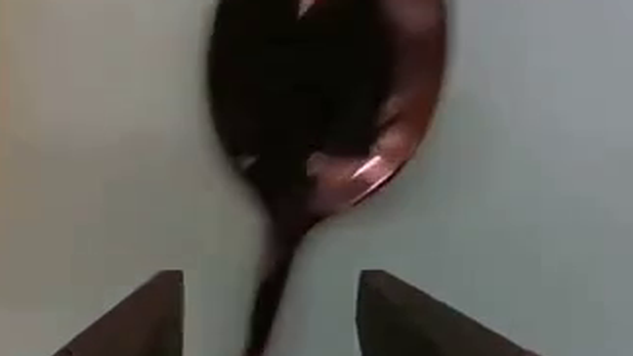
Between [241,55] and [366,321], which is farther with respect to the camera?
[241,55]

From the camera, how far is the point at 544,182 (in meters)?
0.134

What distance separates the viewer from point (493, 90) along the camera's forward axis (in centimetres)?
13.2

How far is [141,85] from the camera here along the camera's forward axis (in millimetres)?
134

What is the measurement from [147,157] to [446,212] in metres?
0.064

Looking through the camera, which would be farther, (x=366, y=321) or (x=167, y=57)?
(x=167, y=57)

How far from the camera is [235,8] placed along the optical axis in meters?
0.127

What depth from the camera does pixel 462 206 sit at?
135 millimetres

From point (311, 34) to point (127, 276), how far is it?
6.6 centimetres

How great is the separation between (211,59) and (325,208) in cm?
3.8

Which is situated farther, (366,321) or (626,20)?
(626,20)

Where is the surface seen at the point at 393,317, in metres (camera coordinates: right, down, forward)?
(0.011, 0.020, 0.091)

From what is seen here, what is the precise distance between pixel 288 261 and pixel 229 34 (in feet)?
0.161

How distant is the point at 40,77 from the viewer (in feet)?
0.442

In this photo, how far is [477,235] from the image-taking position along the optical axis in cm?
13.5

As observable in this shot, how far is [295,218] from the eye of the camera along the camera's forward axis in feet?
0.434

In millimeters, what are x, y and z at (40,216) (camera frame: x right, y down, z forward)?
(-63, 9, 138)

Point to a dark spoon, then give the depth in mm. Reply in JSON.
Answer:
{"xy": [325, 63], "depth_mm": 126}
